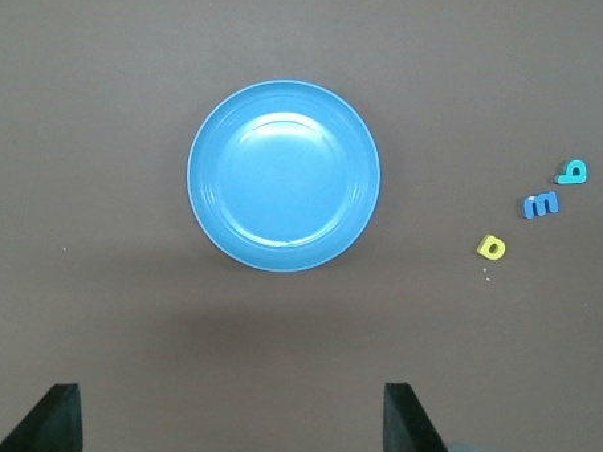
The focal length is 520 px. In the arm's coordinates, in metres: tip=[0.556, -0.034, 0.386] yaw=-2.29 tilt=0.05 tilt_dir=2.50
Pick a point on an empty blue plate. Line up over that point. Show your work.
Empty blue plate: at (284, 176)
Where the gripper would land: (255, 209)
Error right in the image ≈ 0.031 m
Error up in the image ≈ 0.033 m
Image right, in the arm's axes = (cos(yaw), sin(yaw)) = (cos(-2.29), sin(-2.29)) = (-0.659, -0.752)
Image up, in the arm's axes = (-sin(yaw), cos(yaw)) = (0.752, -0.659)
Move = error right × image right + error up × image up = 0.031 × (-0.659, -0.752) + 0.033 × (0.752, -0.659) = (0.004, -0.045) m
New position = tip + move = (0.556, -0.034) + (0.004, -0.045) = (0.560, -0.079) m
Distance to move = √(0.004² + (-0.045)²) = 0.045 m
Already lined up (within 0.02 m)? 0.045 ≥ 0.02, so no
